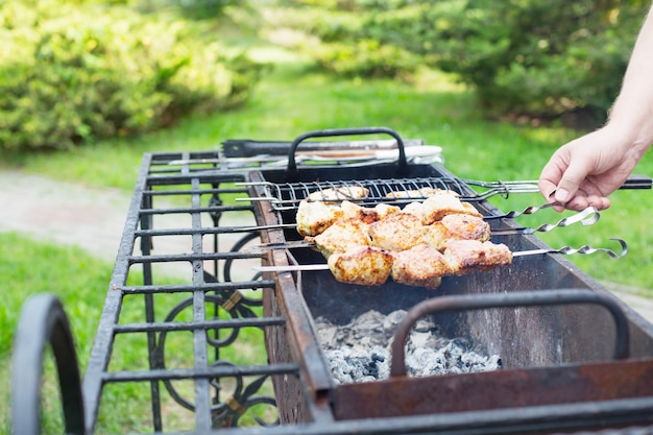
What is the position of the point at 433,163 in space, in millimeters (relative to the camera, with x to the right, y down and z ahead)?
(482, -245, 3148)

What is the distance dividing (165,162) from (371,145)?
970 millimetres

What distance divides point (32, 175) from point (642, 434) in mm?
8071

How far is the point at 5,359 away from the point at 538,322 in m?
3.30

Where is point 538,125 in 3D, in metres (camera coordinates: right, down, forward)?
(2.96, -1.28, 9.72)

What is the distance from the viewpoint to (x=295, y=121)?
10195mm

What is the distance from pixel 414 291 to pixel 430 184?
451mm

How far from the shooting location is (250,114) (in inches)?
431

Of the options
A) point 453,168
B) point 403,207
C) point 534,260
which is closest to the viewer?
point 534,260

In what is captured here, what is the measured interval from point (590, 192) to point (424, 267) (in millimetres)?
799

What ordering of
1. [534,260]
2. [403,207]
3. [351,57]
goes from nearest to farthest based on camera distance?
[534,260] < [403,207] < [351,57]

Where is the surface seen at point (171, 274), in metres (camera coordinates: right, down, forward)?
(-1.20, 0.44, 5.39)

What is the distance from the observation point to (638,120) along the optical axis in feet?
7.71

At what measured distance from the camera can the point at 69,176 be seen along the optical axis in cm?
800

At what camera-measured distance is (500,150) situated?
27.0ft

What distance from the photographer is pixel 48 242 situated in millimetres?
6004

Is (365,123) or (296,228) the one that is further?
(365,123)

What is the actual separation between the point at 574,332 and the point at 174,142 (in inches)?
310

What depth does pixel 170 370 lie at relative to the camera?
146 centimetres

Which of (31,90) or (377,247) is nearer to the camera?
(377,247)

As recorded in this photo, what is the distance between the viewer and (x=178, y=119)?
1041 cm

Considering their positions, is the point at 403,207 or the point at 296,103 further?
the point at 296,103

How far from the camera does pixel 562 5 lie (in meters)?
8.47
